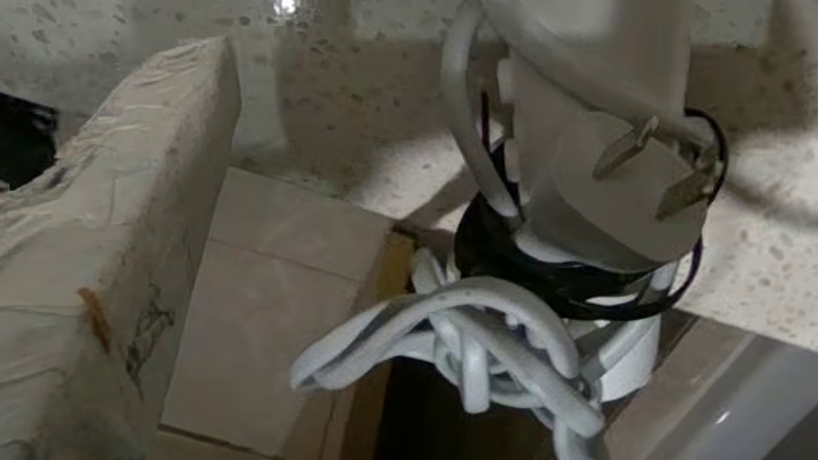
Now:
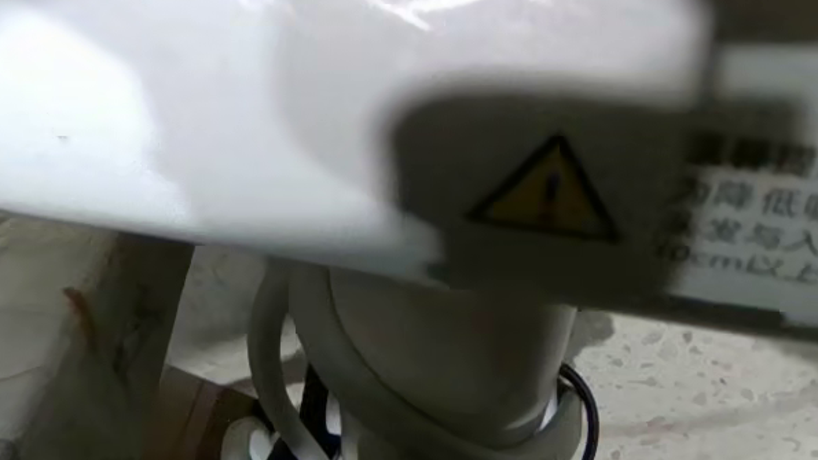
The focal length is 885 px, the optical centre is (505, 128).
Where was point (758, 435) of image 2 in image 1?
out of view
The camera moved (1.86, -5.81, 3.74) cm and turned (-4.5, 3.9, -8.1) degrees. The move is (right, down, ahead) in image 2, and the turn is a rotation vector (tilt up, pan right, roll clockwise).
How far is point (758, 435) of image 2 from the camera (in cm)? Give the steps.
Match in image 1: out of view, so can't triangulate
Depth ≈ 19.1 cm
